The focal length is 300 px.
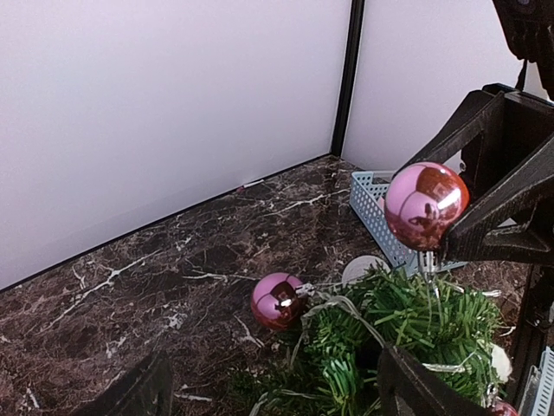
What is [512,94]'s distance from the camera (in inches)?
4.57

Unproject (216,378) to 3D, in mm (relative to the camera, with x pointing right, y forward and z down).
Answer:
(-72, 356, 230)

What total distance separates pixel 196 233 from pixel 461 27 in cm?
84.0

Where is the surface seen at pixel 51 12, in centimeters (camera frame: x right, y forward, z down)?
(-34.4, 30.6, -30.9)

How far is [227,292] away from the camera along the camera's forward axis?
485mm

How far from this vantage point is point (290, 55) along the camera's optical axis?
697 mm

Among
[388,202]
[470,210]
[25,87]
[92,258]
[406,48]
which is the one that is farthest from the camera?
[406,48]

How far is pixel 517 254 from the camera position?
0.321 feet

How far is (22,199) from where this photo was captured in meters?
0.408

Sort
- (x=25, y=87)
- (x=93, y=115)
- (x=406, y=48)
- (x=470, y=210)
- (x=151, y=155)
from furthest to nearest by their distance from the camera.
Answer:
(x=406, y=48), (x=151, y=155), (x=93, y=115), (x=25, y=87), (x=470, y=210)

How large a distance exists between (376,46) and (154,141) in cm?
69.8

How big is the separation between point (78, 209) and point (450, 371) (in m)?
0.615

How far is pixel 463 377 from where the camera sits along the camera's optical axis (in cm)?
11.7

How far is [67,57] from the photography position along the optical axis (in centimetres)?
36.6

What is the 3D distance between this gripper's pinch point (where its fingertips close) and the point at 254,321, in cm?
36.9

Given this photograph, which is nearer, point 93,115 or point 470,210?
point 470,210

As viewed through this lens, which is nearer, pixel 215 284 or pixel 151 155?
pixel 215 284

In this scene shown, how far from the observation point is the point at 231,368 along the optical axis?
0.370m

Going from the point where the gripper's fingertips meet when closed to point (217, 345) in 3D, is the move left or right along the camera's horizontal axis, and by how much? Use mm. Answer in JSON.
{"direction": "left", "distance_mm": 79}

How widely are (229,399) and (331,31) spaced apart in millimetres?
901

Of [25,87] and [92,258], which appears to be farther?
[92,258]

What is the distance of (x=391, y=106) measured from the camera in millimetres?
822

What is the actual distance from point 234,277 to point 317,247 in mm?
182

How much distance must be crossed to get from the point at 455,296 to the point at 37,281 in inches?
25.26

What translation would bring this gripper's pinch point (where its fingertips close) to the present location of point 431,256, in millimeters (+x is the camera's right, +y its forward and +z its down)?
(63, 15, -35)

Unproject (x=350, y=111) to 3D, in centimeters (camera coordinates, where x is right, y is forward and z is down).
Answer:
(27.1, 94.4, -33.0)

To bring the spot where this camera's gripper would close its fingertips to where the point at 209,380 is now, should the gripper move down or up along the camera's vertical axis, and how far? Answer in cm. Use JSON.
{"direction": "down", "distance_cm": 17.7}
